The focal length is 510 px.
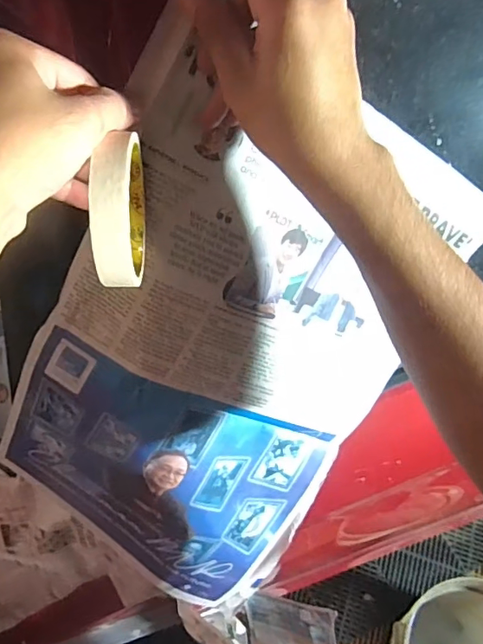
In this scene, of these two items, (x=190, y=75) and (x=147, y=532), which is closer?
(x=190, y=75)

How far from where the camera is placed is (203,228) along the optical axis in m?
0.358

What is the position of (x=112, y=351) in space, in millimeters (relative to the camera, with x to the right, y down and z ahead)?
(-102, 24, 400)

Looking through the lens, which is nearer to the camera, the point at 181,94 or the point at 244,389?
the point at 181,94

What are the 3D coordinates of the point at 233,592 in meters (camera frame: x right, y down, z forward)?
(-0.010, 0.313, 0.585)

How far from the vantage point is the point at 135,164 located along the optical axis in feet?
1.022

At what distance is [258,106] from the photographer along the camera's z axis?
27.0cm

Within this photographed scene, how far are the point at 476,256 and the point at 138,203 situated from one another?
1.023 feet

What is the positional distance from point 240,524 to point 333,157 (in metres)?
0.390

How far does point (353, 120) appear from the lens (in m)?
0.273

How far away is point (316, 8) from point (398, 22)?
128mm

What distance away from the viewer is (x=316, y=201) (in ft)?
0.943

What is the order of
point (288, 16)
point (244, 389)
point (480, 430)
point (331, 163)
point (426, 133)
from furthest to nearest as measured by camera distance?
point (244, 389) → point (426, 133) → point (480, 430) → point (331, 163) → point (288, 16)

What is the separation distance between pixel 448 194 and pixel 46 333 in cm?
34.7

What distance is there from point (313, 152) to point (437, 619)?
4.340 ft

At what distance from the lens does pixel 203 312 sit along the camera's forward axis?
39.0cm

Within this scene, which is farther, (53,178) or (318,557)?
(318,557)

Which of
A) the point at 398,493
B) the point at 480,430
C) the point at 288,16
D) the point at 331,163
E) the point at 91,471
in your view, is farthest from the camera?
the point at 398,493

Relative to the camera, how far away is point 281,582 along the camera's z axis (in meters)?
1.194

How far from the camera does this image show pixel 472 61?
0.369m

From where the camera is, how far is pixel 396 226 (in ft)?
0.917

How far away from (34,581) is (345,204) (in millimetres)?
1004

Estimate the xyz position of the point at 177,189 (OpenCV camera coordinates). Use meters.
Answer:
(-0.043, -0.088, 0.338)
